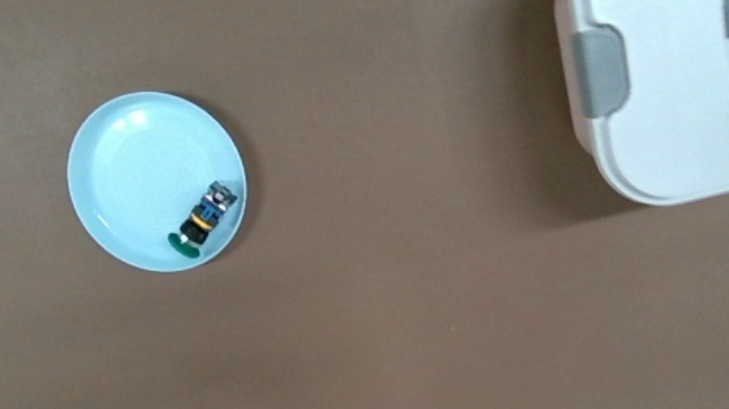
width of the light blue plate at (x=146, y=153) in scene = 18.2cm
